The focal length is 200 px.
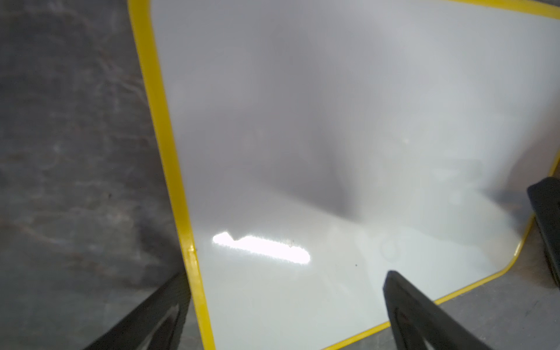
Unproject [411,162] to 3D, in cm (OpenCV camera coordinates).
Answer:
(7.4, -0.5, 11.3)

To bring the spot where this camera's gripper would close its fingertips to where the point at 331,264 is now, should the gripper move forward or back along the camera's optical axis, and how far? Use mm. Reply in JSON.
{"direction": "forward", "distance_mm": 26}

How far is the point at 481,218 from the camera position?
0.153 meters

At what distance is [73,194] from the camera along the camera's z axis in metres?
0.074

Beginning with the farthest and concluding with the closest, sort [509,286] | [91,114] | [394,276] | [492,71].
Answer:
[509,286] → [492,71] → [394,276] → [91,114]

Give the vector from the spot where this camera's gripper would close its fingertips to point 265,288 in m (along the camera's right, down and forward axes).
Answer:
(-0.010, 0.010, 0.015)

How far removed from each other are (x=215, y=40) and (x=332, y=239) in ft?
0.351

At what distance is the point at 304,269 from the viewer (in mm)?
115

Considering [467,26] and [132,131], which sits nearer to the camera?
[132,131]

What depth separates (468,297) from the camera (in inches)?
8.04

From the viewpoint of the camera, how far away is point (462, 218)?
144 millimetres

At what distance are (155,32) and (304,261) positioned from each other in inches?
4.65

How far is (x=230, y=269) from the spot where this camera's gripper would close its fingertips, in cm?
2.7

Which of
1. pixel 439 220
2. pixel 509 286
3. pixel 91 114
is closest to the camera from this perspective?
pixel 91 114

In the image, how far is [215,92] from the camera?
0.076m

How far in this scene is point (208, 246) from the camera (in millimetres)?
93

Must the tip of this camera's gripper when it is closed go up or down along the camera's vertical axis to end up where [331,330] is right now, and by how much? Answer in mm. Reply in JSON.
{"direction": "down", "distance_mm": 55}

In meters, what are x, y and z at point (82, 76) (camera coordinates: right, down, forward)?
(-0.067, -0.030, 0.066)

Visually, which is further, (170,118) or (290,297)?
(290,297)

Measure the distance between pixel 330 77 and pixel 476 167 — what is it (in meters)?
0.122

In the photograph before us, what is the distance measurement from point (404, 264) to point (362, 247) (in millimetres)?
44

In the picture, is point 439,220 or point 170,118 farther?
point 439,220

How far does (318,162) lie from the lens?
9.8 cm

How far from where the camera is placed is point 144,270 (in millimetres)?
91

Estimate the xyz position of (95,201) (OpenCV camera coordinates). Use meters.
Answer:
(-0.073, 0.011, 0.077)

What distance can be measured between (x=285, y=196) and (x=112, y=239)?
7.7 centimetres

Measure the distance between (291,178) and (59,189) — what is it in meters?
0.090
